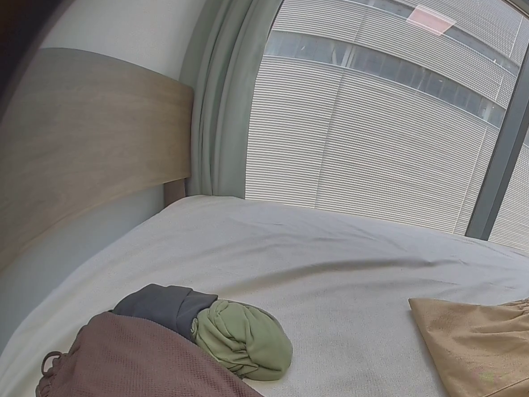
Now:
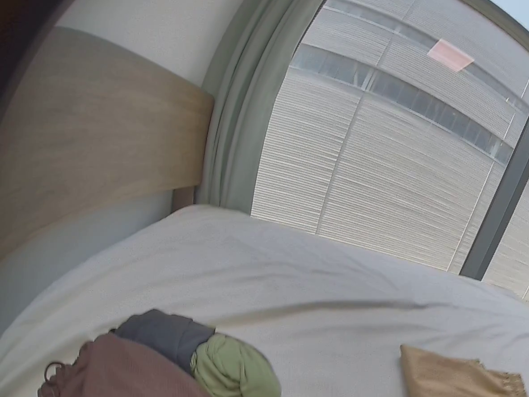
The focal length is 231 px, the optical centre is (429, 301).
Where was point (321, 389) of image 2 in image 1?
[335, 345]
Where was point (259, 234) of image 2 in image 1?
[255, 213]
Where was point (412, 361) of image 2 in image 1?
[423, 313]
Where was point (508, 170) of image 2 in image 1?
[502, 133]
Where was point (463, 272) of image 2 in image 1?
[468, 235]
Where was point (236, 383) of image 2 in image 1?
[242, 344]
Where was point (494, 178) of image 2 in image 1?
[489, 142]
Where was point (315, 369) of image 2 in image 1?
[326, 328]
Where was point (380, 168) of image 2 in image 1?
[372, 142]
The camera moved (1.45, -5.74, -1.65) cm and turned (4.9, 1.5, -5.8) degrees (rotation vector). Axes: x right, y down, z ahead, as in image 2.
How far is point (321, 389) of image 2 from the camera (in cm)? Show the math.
Match in image 1: (335, 345)
Lens distortion: too large to triangulate
Depth by eye ≈ 31.3 cm
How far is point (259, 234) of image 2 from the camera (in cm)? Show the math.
Match in image 1: (255, 213)
Lens distortion: too large to triangulate
Depth by eye ≈ 71.0 cm
